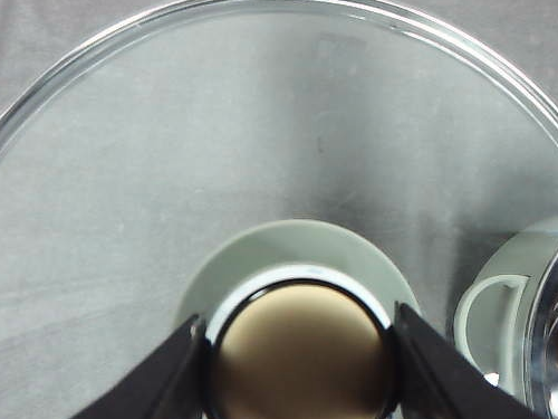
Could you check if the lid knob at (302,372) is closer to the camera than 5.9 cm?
No.
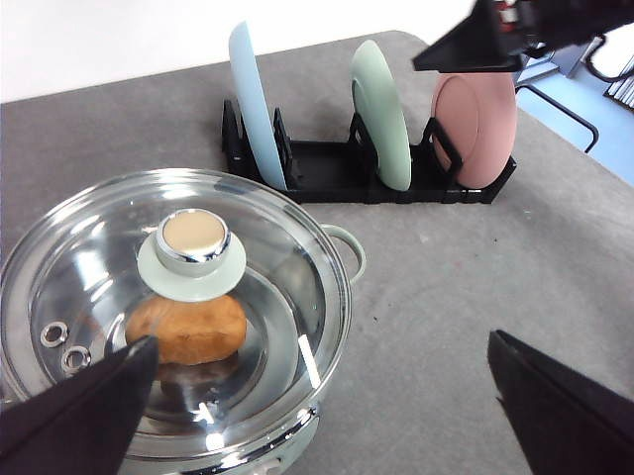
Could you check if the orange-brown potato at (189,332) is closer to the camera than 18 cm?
No.
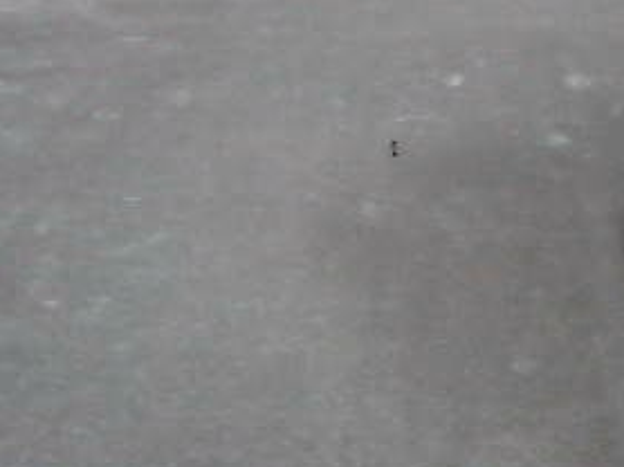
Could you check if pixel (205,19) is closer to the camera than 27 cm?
No.
